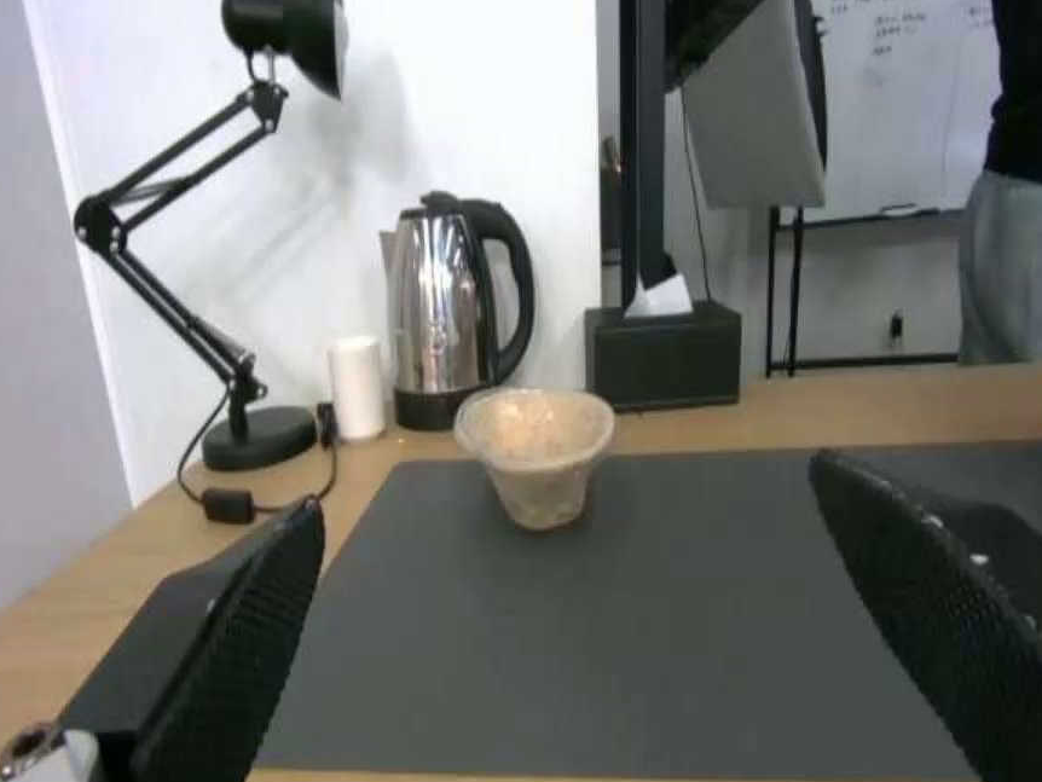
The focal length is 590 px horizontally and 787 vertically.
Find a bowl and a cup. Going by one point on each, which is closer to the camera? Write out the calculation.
Bowl: at (540, 440), depth ≈ 61.3 cm
Cup: at (355, 358), depth ≈ 74.1 cm
Compare the depths: 61.3 < 74.1
Answer: bowl
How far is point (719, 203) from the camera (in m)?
2.051
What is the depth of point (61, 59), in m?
0.850
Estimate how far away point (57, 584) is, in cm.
50.5
